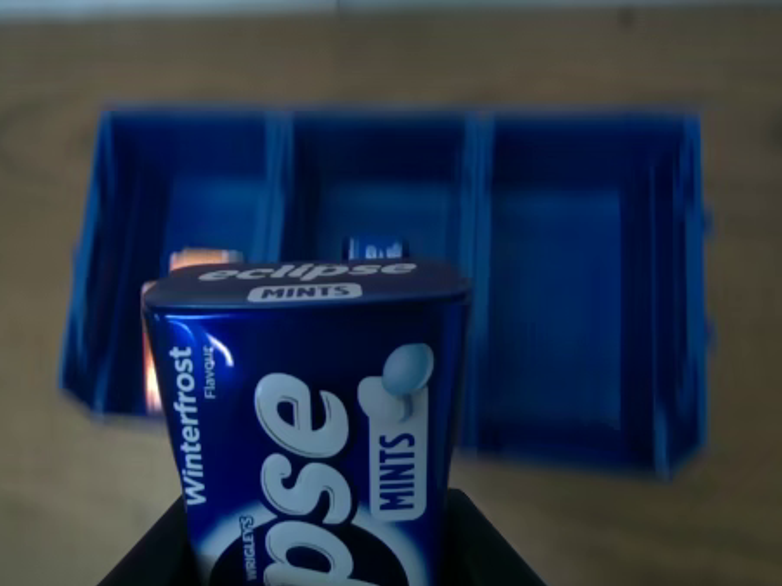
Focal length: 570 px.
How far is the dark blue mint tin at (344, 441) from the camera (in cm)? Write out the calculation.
True span ≈ 3.3 cm
Endpoints: (171, 443), (452, 440)
Span in the image = √((452 − 171)² + (443 − 440)²) = 281 px
Depth = focal length × true span / span in the image = 570 × 3.3 / 281 = 6.7 cm
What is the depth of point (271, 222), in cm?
27.0
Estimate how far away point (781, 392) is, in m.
0.31
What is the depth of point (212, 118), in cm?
28.2
